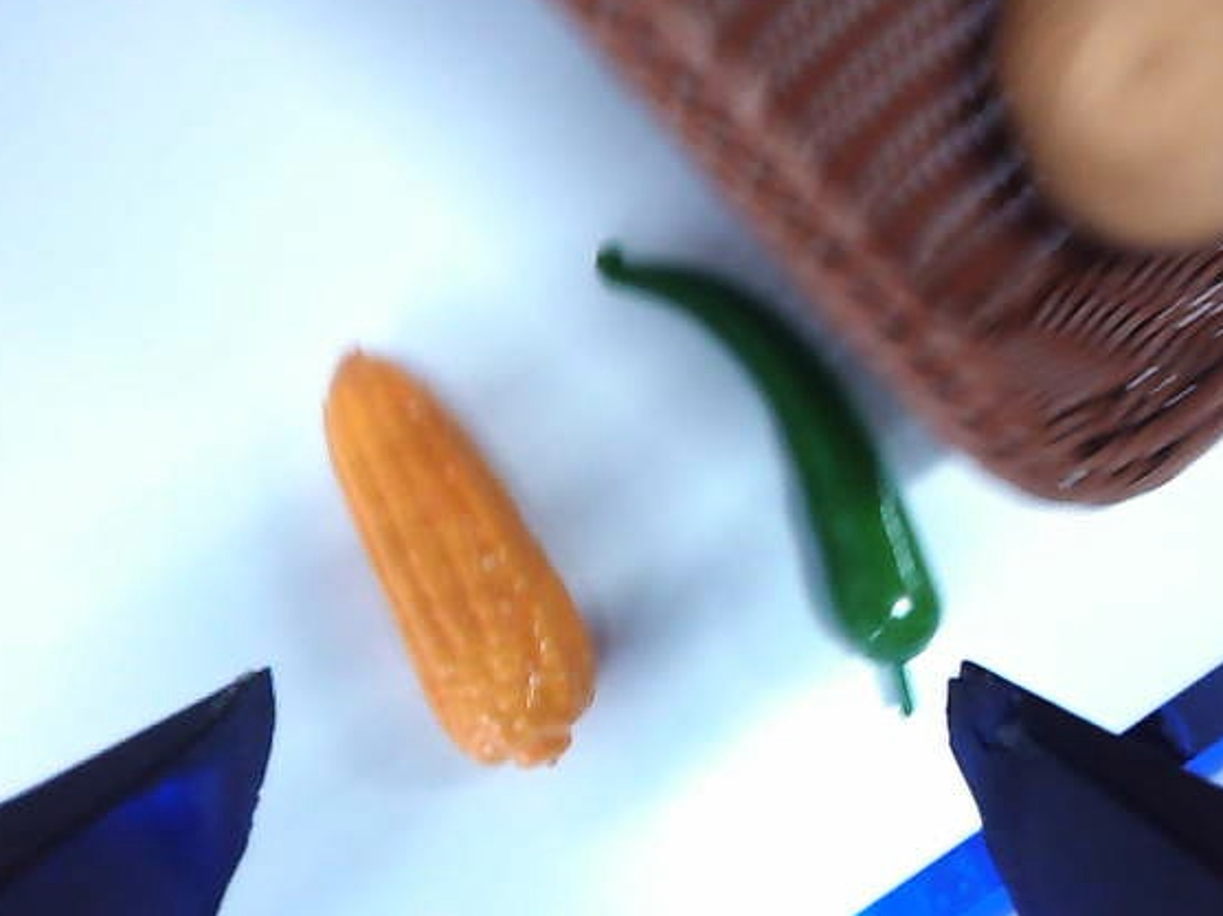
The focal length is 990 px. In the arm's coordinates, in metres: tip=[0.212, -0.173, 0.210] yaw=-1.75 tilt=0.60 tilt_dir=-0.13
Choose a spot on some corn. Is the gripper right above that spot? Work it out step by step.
Corn: pixel (459, 561)
Where the gripper would land: (637, 723)
Error right in the picture ≈ -0.049 m
Error up in the picture ≈ 0.045 m
Picture right, in the arm's axes = (cos(yaw), sin(yaw)) = (cos(-1.75), sin(-1.75)) = (-0.178, -0.984)
Picture up, in the arm's axes = (-sin(yaw), cos(yaw)) = (0.984, -0.178)
Move = error right × picture right + error up × picture up = -0.049 × (-0.178, -0.984) + 0.045 × (0.984, -0.178) = (0.053, 0.040) m
New position = tip + move = (0.212, -0.173) + (0.053, 0.040) = (0.265, -0.133) m
Distance to move = √(0.053² + 0.040²) = 0.066 m
Lined up (within 0.02 m)? 0.066 ≥ 0.02, so no
